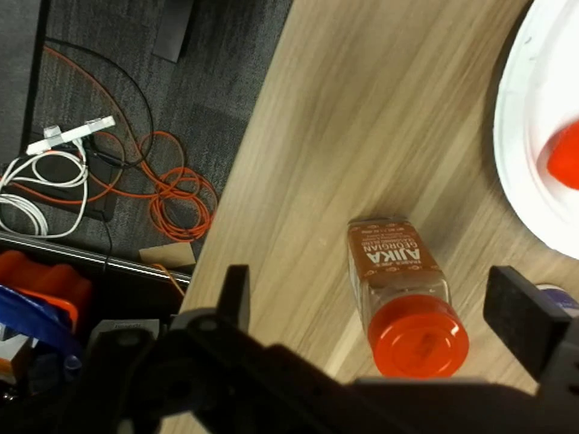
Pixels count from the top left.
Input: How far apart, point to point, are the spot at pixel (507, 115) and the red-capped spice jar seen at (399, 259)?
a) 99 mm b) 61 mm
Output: a
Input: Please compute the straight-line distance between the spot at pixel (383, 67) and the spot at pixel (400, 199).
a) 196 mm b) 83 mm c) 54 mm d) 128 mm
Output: b
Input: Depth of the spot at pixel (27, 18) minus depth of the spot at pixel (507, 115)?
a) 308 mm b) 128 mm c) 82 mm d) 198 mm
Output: c
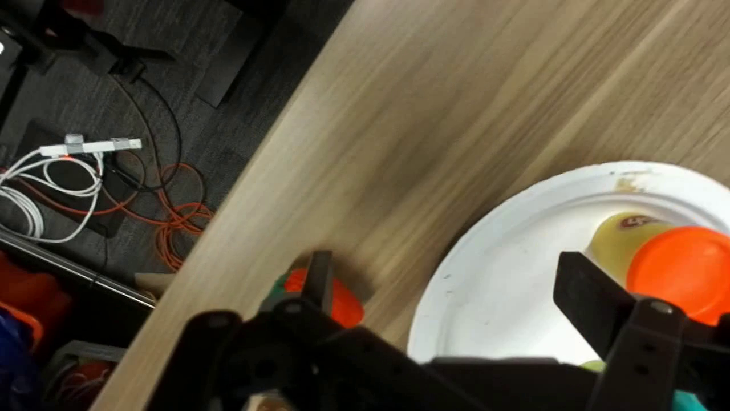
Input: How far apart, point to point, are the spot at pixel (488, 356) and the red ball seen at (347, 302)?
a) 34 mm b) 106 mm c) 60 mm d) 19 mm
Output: b
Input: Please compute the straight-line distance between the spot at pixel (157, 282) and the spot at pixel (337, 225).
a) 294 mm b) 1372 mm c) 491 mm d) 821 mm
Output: b
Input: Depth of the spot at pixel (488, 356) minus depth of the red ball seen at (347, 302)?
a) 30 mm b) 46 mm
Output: b
